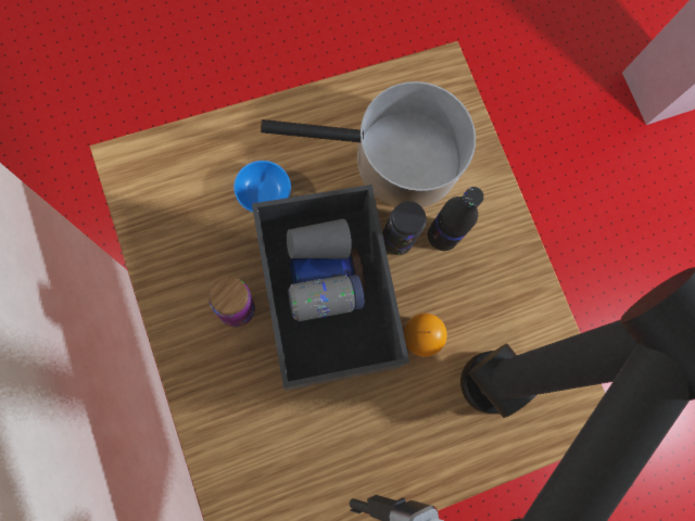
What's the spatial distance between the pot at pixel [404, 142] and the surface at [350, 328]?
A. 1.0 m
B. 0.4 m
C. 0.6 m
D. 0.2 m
B.

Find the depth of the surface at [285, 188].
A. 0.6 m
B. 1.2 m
B.

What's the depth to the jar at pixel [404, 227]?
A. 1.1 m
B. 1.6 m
A.

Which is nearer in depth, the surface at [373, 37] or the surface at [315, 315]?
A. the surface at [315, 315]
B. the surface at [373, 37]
A.

